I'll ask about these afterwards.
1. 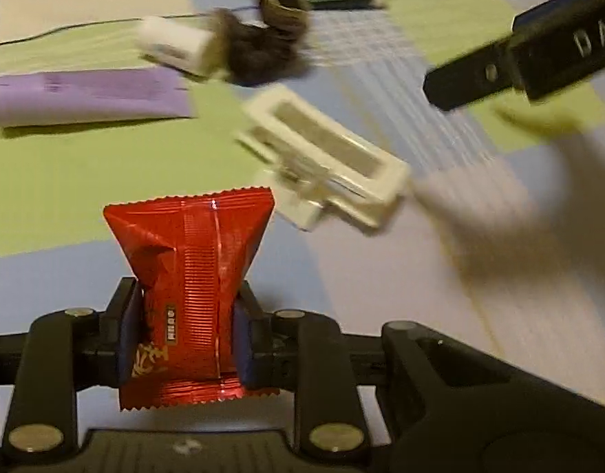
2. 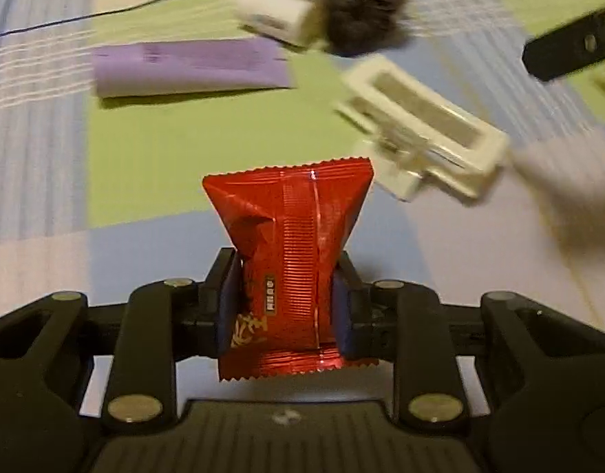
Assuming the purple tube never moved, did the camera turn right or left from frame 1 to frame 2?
Left
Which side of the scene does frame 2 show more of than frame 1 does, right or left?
Left
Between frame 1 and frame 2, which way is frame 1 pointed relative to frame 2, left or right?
Right
